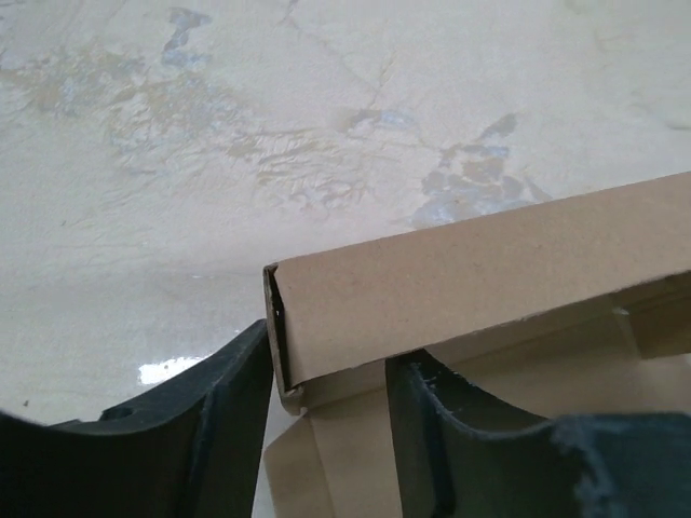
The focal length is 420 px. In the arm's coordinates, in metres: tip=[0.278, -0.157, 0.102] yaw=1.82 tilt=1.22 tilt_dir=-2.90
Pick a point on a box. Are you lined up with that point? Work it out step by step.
Box: pixel (555, 302)
Spot straight below the gripper: (329, 331)
Offset right in the image ≈ 0.059 m
Offset up in the image ≈ -0.002 m
Image right, in the arm's axes = (cos(yaw), sin(yaw)) = (cos(1.82), sin(1.82)) = (-0.247, 0.969)
Image up, in the arm's axes = (-sin(yaw), cos(yaw)) = (-0.969, -0.247)
Move = offset right · image right + offset up · image up = 0.059 · (-0.247, 0.969) + (-0.002) · (-0.969, -0.247) = (-0.013, 0.058) m
Target = tip + move = (0.278, -0.157) + (-0.013, 0.058) = (0.265, -0.099) m
Length of the move = √((-0.013)² + 0.058²) = 0.059 m
Lined up (within 0.02 m)? 0.059 ≥ 0.02, so no
